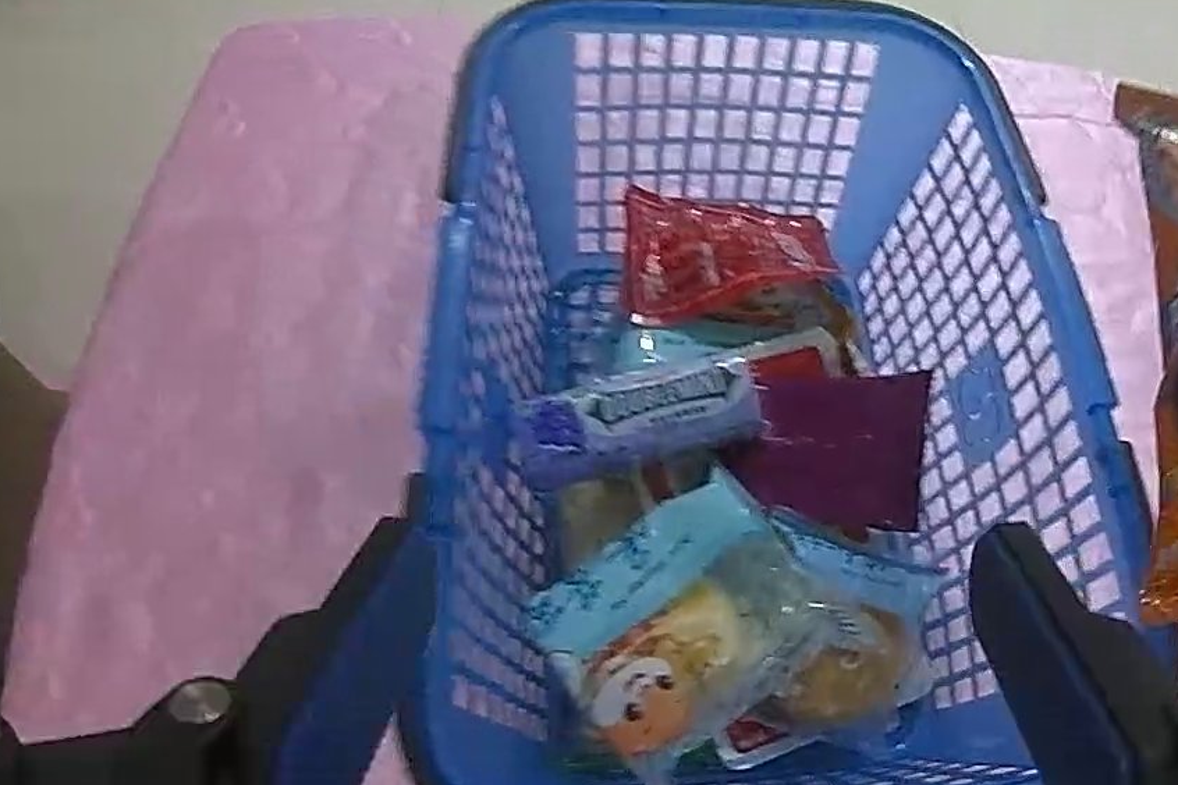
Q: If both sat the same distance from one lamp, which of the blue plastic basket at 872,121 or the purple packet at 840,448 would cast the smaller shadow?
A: The purple packet
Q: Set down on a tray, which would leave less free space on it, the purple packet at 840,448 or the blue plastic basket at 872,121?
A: The blue plastic basket
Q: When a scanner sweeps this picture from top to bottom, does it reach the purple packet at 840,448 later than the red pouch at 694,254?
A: Yes
